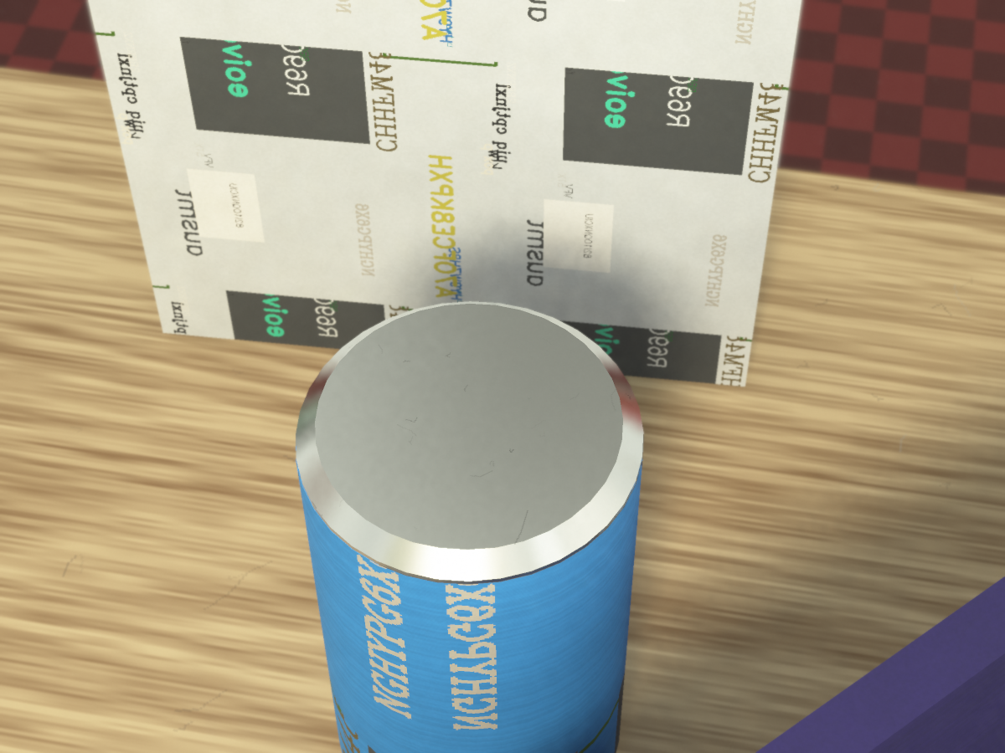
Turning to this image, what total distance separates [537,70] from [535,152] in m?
0.026

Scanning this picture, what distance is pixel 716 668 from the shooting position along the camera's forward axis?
47.3 cm

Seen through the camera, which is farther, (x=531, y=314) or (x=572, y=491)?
(x=531, y=314)

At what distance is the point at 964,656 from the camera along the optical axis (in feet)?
1.105

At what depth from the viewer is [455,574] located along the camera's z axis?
1.141 ft

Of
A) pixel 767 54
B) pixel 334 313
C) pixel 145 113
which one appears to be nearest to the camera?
pixel 767 54

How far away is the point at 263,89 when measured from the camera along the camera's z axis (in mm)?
460

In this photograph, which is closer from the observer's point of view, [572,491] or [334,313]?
[572,491]

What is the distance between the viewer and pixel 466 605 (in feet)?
1.162

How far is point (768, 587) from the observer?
487 millimetres

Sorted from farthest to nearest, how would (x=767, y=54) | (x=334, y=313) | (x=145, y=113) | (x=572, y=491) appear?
(x=334, y=313), (x=145, y=113), (x=767, y=54), (x=572, y=491)

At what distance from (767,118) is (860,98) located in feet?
4.181

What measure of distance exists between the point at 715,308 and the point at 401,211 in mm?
85

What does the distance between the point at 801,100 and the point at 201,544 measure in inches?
49.80

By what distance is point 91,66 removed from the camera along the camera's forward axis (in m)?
1.716

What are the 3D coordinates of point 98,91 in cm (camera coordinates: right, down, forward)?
(-12.5, -8.8, 60.0)

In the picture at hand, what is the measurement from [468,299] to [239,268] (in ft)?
0.200

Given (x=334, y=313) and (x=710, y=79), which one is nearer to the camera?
(x=710, y=79)

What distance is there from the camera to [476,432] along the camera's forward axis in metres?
0.363

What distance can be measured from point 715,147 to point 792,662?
0.126 m

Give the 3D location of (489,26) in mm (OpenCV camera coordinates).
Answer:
(-3, -79, 436)

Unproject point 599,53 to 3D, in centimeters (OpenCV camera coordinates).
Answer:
(2.2, -7.3, 43.8)

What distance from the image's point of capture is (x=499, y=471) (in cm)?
35.8
